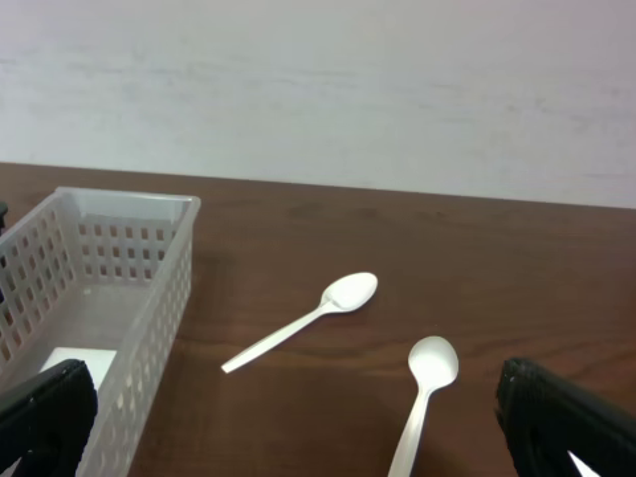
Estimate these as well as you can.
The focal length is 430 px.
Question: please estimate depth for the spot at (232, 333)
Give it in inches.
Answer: 13.9

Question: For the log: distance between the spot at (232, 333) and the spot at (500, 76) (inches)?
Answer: 18.2

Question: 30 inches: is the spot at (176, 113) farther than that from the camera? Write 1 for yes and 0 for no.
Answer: 0

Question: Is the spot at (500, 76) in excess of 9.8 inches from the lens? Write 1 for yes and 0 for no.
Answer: 1

